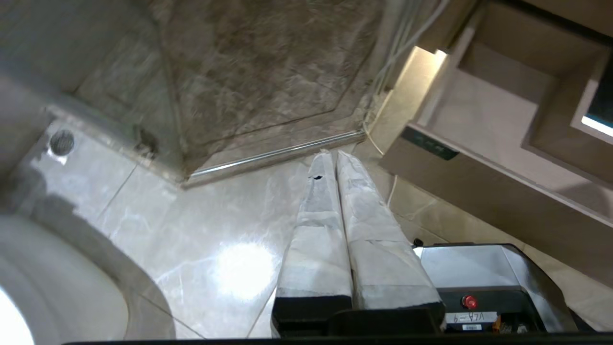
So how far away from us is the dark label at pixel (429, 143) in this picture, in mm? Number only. 523
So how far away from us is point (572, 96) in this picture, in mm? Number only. 628
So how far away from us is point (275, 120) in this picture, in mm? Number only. 952
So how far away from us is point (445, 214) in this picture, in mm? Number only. 921
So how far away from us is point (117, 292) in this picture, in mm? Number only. 812
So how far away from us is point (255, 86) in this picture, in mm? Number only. 979
